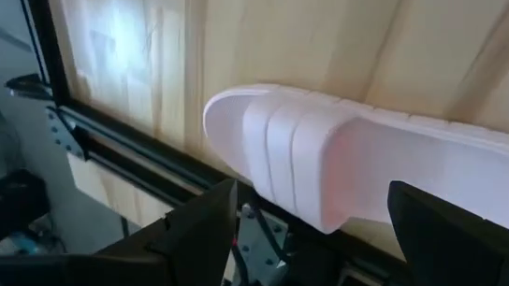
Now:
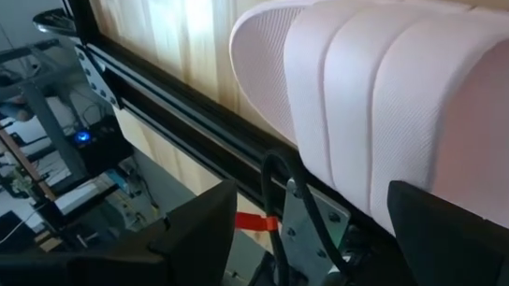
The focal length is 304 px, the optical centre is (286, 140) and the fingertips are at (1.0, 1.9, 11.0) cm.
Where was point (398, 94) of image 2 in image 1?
[302, 150]
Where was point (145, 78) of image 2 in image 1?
[120, 134]
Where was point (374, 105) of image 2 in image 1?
[293, 156]
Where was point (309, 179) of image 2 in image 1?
[259, 205]
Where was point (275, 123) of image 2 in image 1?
[235, 167]
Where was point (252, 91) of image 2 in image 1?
[218, 145]
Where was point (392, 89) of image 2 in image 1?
[299, 147]
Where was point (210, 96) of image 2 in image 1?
[178, 148]
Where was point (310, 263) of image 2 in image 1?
[260, 270]
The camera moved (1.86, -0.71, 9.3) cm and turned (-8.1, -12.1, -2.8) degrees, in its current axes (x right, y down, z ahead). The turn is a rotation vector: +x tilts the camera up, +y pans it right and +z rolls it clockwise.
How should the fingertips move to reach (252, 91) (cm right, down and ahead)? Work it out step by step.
In image 1: (218, 145)
Lens distortion: small
With the camera's turn undone = (218, 145) rotated by (8.1, 12.1, 2.8) degrees = (284, 100)
Disparity in x = 284 - 252 = 32 px
Pixels from centre = 284 - 286 = -2 px
Depth = (focal length · move right - pixels from centre · move ahead) / disparity = (304 · 1.86 - (-2) · 9.3) / 32 = (565.44 - (-18.6)) / 32 = 584.04 / 32 = 18.3 cm
Right of the camera = (x - centre x) · depth / focal length = (252 - 286) · 18.3 / 304 = -2.0 cm
Down from the camera = (y - centre y) · depth / focal length = (91 - 140) · 18.3 / 304 = -2.9 cm
Offset = (right, down, depth) - fingertips = (-2.0, -2.9, 18.3) - (1.0, 1.9, 11.0) = (-3.0, -4.8, 7.3) cm
Would closing now pinch that exact spot? no
